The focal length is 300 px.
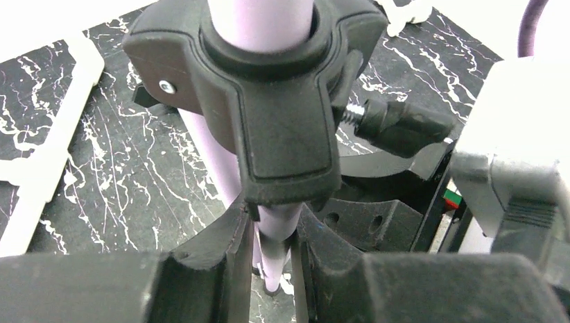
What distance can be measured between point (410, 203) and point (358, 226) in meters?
0.030

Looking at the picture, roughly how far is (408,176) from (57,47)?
0.579 metres

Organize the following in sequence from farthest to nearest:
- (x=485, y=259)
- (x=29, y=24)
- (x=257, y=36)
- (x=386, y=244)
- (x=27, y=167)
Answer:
(x=29, y=24), (x=27, y=167), (x=386, y=244), (x=257, y=36), (x=485, y=259)

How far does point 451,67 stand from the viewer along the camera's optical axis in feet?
1.681

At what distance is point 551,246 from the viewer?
0.203 ft

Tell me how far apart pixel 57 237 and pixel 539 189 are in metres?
0.441

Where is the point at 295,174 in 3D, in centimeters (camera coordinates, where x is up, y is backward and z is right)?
(-0.3, -6.9, 0.2)

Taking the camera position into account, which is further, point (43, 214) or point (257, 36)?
point (43, 214)

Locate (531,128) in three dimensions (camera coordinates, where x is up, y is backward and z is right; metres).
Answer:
(0.008, -0.070, 0.057)

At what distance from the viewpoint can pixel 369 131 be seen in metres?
0.140

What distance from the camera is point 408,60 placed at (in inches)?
20.18

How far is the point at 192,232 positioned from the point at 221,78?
12.83 inches

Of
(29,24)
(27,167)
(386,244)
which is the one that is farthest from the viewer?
(29,24)

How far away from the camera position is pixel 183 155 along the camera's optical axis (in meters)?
0.406

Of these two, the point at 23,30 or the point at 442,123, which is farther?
the point at 23,30

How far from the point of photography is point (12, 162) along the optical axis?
1.171 feet

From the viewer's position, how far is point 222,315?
68mm

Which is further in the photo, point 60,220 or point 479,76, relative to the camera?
point 479,76

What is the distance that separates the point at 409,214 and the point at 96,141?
42.7 centimetres

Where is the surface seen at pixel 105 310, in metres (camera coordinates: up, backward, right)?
(-0.015, -0.029, -0.018)

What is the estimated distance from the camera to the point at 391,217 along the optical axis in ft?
0.382

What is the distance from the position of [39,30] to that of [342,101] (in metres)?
0.587

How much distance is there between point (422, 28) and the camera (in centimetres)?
55.0
